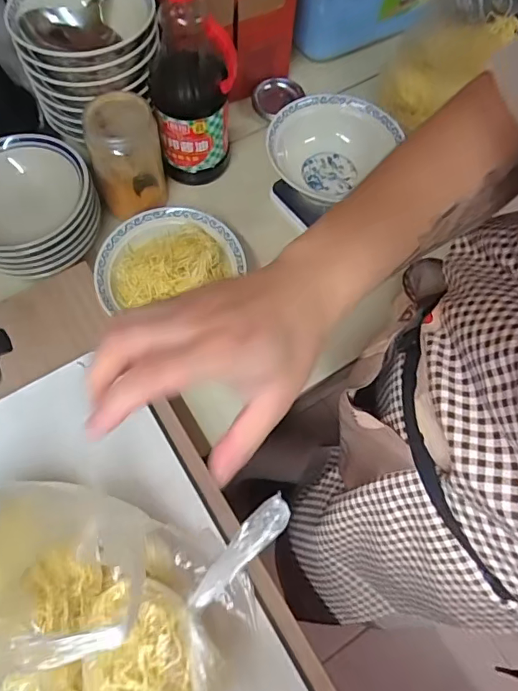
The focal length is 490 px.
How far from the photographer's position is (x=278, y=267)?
30.6cm

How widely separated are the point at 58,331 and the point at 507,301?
46.3cm

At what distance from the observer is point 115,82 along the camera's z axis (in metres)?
0.592

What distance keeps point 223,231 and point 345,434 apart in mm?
289

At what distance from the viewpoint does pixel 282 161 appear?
0.720 meters

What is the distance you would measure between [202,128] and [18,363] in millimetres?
381

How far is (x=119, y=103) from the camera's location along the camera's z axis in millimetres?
580

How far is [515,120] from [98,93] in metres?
0.501

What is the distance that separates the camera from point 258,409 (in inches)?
11.03

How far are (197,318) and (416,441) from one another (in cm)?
26.2

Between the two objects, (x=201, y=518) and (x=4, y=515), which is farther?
(x=201, y=518)

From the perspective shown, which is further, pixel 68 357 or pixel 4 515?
pixel 68 357

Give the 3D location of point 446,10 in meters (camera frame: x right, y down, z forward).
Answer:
(0.248, -0.447, 0.639)

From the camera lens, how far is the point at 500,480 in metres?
0.321

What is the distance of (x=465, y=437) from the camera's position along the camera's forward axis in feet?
1.116

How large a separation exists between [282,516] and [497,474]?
155mm

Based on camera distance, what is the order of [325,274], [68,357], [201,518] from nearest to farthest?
[325,274], [201,518], [68,357]

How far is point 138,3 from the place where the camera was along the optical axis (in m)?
0.637

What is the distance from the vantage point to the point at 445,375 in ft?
1.201

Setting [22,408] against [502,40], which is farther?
[502,40]

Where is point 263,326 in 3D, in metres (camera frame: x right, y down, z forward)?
(0.002, -0.011, 0.266)

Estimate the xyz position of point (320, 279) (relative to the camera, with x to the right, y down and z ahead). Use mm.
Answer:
(36, -40, 296)

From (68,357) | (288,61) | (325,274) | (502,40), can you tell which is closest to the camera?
(325,274)
